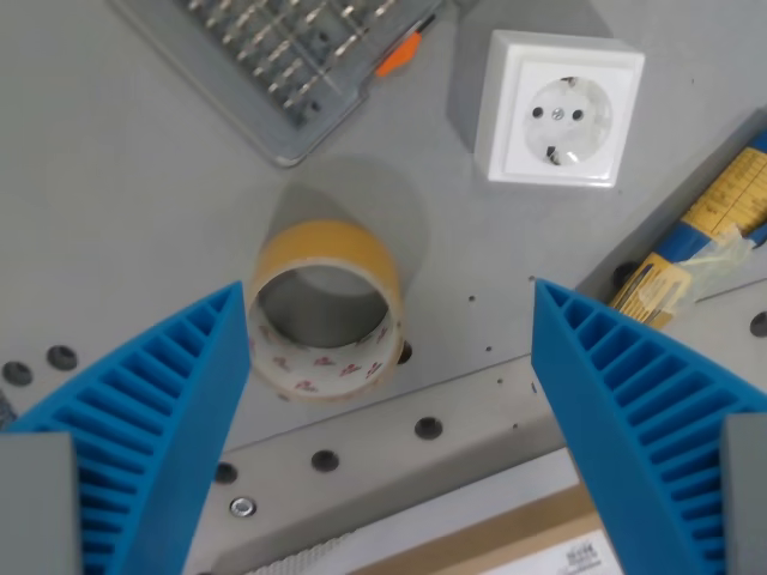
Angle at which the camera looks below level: 64°
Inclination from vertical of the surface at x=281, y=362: 2°
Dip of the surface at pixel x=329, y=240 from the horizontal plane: 90°
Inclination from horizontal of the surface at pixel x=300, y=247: 89°
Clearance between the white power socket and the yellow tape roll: 68 mm
